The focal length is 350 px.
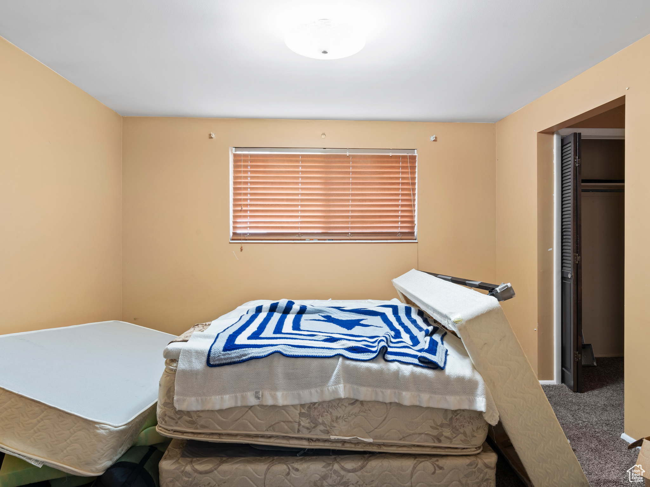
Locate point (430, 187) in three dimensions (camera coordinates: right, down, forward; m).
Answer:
(1.01, -0.53, 3.38)

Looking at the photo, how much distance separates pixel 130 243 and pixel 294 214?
1.51 m

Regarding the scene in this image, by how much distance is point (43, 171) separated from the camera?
2307mm

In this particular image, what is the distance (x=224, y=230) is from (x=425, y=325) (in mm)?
1995

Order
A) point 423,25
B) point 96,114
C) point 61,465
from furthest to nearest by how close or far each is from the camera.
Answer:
point 96,114
point 423,25
point 61,465

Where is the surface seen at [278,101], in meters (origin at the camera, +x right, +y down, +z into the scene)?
(-0.38, -1.14, 2.85)

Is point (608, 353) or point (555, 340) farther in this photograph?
point (608, 353)

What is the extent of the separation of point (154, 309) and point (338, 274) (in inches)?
67.6

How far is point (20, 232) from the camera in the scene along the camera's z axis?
84.7 inches

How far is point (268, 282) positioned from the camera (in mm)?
3303

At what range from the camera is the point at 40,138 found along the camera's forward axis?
2279mm

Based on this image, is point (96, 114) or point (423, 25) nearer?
point (423, 25)

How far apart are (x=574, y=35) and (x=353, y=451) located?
2.44m

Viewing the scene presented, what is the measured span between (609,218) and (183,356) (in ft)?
13.3

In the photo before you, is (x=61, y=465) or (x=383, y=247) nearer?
(x=61, y=465)

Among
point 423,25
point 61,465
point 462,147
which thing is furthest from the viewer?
point 462,147

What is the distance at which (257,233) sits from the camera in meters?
3.34

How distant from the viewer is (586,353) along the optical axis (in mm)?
3377

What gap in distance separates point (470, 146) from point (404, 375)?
262 cm

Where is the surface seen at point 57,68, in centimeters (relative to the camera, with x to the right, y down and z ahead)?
(-176, -115, 232)

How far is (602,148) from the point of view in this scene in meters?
3.47

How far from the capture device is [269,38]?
1.94 metres

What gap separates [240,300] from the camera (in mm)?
3291
